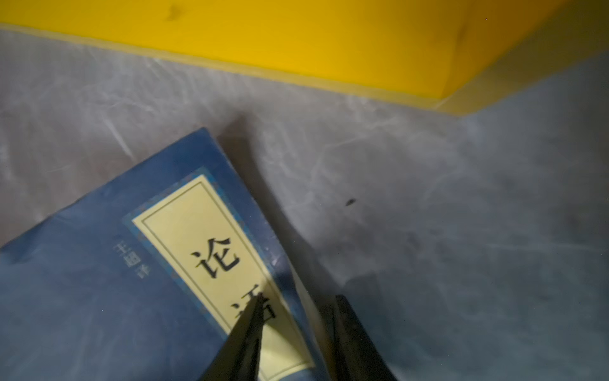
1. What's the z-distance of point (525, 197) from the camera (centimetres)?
Point (525, 197) sits about 7.7 cm away.
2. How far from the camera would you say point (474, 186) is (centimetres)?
Roughly 8.1 cm.
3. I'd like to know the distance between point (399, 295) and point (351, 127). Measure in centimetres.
My estimate is 7.0 cm.
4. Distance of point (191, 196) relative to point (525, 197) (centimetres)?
Estimated: 12.7 cm.
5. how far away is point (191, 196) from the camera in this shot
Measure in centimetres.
Approximately 9.0 cm.
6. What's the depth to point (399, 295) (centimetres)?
9.1 cm, roughly.
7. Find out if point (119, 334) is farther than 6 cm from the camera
Yes
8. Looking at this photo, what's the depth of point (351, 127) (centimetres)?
9.2 cm, roughly.
